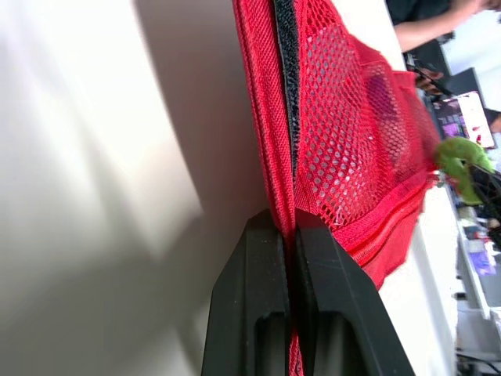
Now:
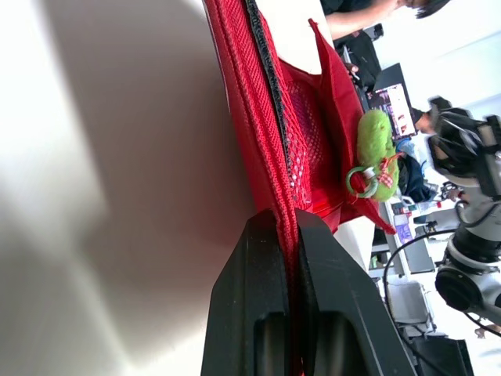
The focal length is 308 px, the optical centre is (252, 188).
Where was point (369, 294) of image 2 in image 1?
on the gripper
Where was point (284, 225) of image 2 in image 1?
on the gripper
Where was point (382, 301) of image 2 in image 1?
on the gripper
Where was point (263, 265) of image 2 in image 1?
on the gripper
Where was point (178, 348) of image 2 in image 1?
out of view
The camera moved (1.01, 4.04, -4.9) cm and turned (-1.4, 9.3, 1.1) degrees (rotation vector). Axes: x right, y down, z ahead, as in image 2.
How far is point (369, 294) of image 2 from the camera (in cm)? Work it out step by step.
In image 1: it moves with the camera, so can't triangulate
Depth by eye ≈ 6.1 cm
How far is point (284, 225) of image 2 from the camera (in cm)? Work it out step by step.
In image 1: it moves with the camera, so can't triangulate
Depth by eye ≈ 7.2 cm
